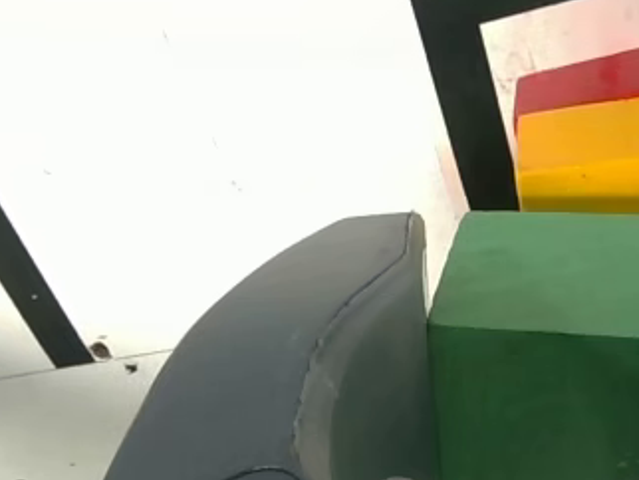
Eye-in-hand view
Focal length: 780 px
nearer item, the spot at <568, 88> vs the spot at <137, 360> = the spot at <568, 88>
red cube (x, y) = <588, 80>
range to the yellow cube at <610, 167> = 6.2 in
